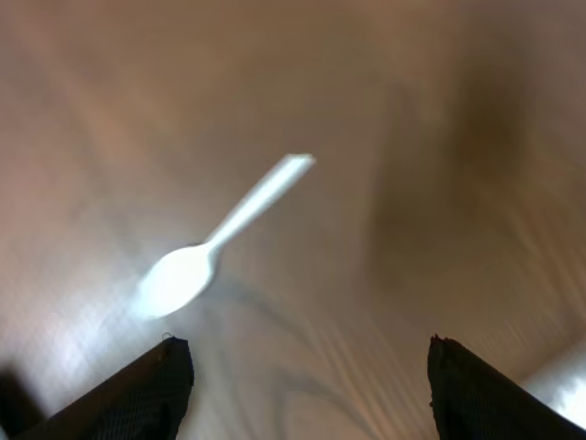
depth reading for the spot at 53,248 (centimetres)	30.5
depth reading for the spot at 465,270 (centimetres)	31.5
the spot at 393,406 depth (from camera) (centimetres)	31.0
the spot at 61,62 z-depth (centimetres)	30.8
